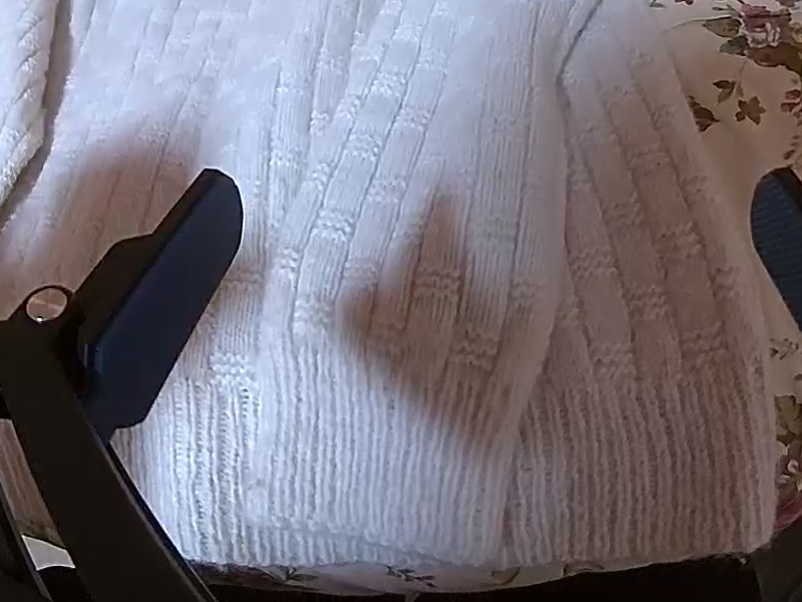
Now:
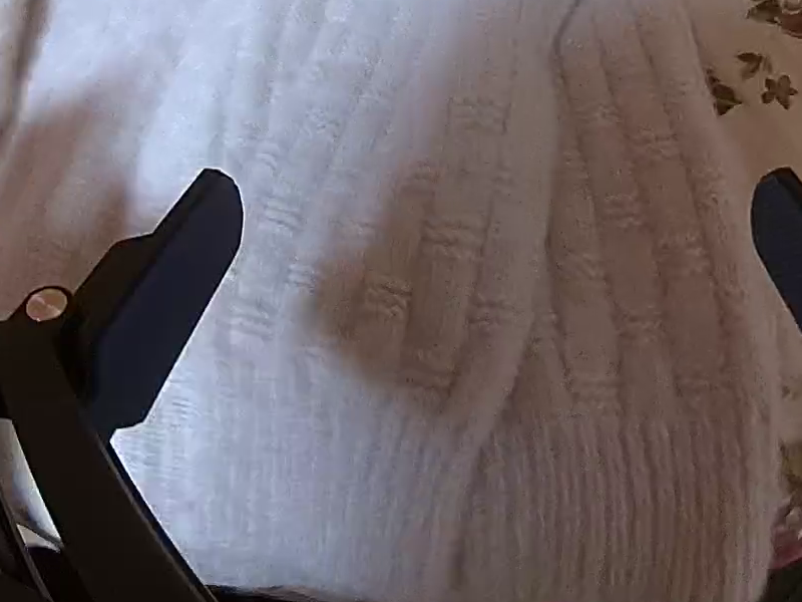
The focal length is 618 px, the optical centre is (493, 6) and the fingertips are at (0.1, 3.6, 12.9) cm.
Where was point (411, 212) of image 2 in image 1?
[455, 213]
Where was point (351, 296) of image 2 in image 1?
[404, 285]
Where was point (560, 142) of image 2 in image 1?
[569, 157]
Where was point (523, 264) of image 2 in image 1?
[550, 253]
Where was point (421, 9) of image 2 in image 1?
[442, 49]
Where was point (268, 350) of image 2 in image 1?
[330, 337]
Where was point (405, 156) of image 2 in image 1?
[442, 168]
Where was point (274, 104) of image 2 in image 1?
[314, 132]
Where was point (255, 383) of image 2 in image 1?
[319, 367]
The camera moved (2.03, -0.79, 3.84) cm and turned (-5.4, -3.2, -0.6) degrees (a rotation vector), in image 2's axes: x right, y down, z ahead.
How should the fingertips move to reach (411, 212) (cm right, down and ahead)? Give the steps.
Same point in image 1: (455, 213)
Lens distortion: small
Without the rotation = (455, 213) rotated by (5.4, 3.2, 0.6) degrees = (488, 149)
Parallax in x = 488 - 411 = 77 px
Pixels from centre = 488 - 493 = -5 px
Depth = (focal length × move right - pixels from centre × move ahead) / parallax = (618 × 2.03 - (-5) × 3.84) / 77 = (1254.54 - (-19.2)) / 77 = 1273.74 / 77 = 16.5 cm
Right of the camera ≈ -2.3 cm
Down from the camera ≈ 5.8 cm
From the fingertips = (right, down, depth) - fingertips = (-2.3, 5.8, 16.5) - (0.1, 3.6, 12.9) = (-2.4, 2.2, 3.6) cm
Between the fingers? no
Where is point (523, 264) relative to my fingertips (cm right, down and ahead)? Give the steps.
Same point in image 1: (550, 253)
Lens distortion: large, but it mostly cancels out here
Without the rotation = (550, 253) rotated by (5.4, 3.2, 0.6) degrees = (580, 190)
Parallax in y = 190 - 264 = -74 px
Pixels from centre = 190 - 6 = 184 px
Depth = (focal length × move down - pixels from centre × move ahead) / parallax = (618 × (-0.79) - 184 × 3.84) / (-74) = (-488.22 - 706.56) / (-74) = -1194.78 / (-74) = 16.1 cm
Right of the camera ≈ 0.8 cm
Down from the camera ≈ 7.2 cm
From the fingertips = (right, down, depth) - fingertips = (0.8, 7.2, 16.1) - (0.1, 3.6, 12.9) = (0.7, 3.6, 3.2) cm
Between the fingers? no
